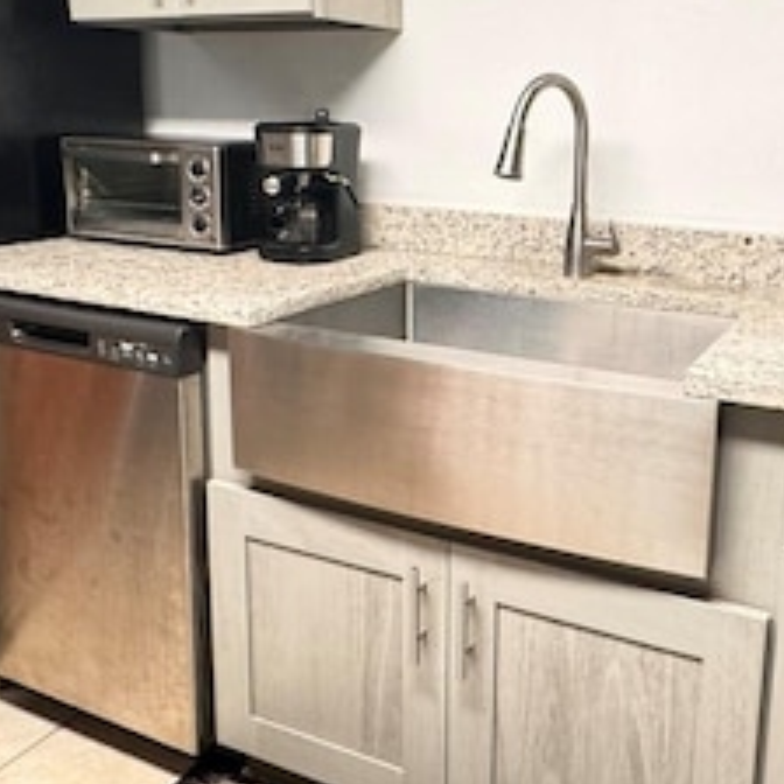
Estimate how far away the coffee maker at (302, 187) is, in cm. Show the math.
Opposite edges: (316, 112), (315, 263)
Real span ≈ 29.9 cm
Apparent span = √((316 − 315)² + (263 − 112)²) = 151 px
Focal length ≈ 920 px
Distance = focal length × real span ÷ apparent span = 920 × 29.9 ÷ 151 = 182.2 cm
